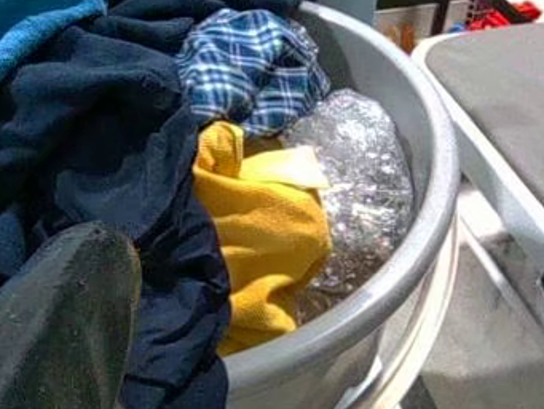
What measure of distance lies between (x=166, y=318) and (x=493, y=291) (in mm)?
909

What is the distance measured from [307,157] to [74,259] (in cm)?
25.8

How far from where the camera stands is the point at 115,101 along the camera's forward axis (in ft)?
0.83

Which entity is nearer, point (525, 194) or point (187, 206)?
point (187, 206)

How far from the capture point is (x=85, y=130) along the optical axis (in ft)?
0.84

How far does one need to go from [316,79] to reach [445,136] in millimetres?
85

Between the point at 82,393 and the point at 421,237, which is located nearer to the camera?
the point at 82,393

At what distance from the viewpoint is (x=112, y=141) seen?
25.3 centimetres

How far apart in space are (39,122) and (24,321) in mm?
193

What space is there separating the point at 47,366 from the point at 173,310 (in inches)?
6.90

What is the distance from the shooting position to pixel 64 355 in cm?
7.4

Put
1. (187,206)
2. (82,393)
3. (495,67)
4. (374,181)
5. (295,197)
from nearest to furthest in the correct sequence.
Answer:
(82,393)
(187,206)
(295,197)
(374,181)
(495,67)

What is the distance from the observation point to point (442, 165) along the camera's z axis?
348 mm

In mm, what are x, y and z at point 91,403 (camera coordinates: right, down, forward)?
(-24, 26, 84)

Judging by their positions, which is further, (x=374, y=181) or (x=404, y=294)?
(x=374, y=181)

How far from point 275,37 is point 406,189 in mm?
114

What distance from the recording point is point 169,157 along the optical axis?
0.25 m

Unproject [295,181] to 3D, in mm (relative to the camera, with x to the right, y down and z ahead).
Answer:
(11, -10, 305)

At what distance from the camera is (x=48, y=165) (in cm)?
25.8

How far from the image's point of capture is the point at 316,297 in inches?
12.80

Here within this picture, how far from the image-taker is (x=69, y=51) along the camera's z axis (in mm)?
265

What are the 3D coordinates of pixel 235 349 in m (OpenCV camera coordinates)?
(-0.016, 0.064, 0.283)

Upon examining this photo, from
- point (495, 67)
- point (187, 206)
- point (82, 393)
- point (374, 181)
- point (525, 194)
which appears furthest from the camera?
point (495, 67)
